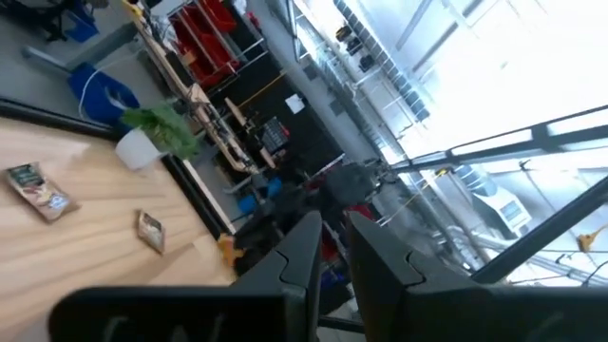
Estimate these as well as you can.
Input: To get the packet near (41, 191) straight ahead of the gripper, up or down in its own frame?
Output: down
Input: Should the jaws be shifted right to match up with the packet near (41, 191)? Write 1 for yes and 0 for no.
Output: 0
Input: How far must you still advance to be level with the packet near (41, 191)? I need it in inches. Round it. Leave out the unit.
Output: 9
